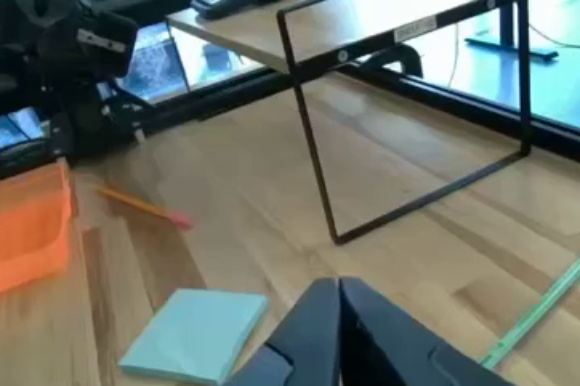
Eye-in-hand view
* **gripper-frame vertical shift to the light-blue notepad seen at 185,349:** Down by 15.2 cm.
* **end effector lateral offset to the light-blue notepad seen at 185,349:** Left by 8.2 cm.
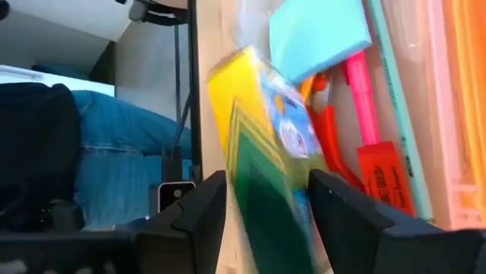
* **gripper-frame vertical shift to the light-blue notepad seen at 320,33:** Up by 6.3 cm.
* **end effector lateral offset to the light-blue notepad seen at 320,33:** Right by 3.6 cm.
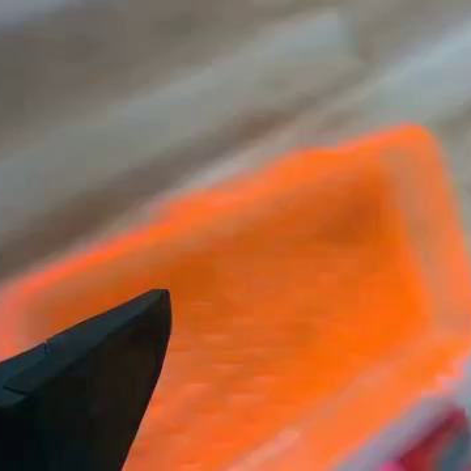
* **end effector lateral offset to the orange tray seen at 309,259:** Left by 0.5 cm.
